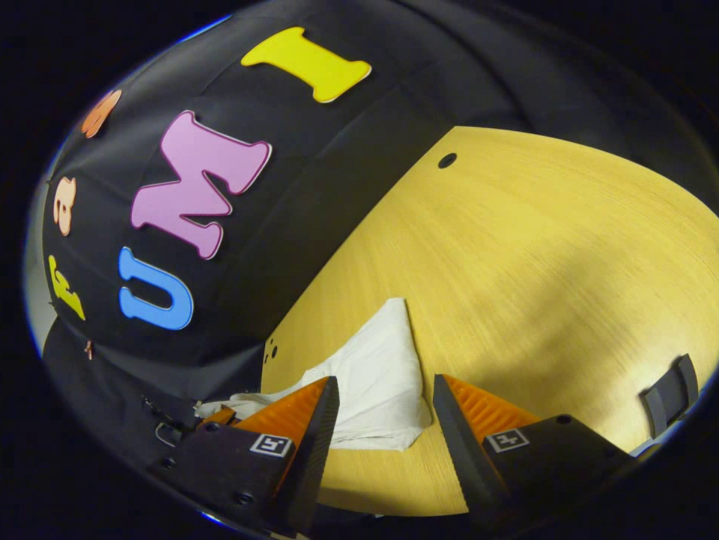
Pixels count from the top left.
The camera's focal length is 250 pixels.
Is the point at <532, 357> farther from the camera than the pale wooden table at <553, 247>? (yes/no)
No.
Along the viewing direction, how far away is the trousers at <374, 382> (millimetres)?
276 millimetres, roughly.
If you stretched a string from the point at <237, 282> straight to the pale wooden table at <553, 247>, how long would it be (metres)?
Best guess: 0.702 metres.
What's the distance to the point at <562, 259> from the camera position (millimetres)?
About 180 millimetres from the camera.
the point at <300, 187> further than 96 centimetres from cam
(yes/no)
No.
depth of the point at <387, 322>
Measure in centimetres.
Approximately 33.2 centimetres.
